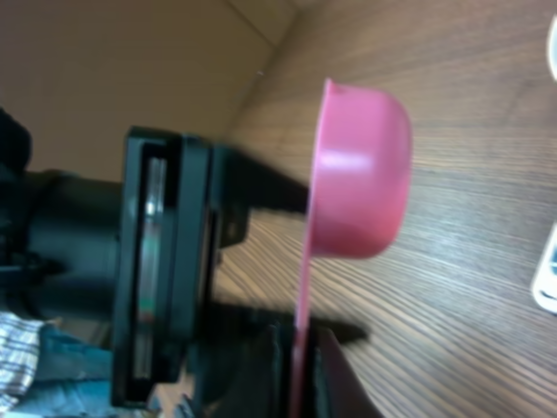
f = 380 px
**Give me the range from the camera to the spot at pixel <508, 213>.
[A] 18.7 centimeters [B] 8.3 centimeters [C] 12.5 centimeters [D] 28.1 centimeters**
D

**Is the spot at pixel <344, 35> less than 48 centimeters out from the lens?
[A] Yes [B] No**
B

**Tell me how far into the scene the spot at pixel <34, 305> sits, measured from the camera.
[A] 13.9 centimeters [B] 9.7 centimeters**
A

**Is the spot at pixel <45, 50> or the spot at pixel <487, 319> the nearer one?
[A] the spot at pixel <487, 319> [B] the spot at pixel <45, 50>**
A

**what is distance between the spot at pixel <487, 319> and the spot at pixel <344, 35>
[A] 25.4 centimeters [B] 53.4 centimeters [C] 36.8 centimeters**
B

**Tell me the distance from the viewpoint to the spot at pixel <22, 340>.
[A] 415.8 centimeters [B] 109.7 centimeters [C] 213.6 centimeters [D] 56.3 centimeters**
B

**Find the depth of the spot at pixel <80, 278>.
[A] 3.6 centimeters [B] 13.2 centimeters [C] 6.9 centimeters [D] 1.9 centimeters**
B

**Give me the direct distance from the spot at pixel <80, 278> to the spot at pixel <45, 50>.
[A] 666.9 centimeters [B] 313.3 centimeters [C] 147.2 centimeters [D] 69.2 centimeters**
D

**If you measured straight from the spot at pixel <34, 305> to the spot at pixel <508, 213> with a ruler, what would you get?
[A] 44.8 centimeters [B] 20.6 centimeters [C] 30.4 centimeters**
C

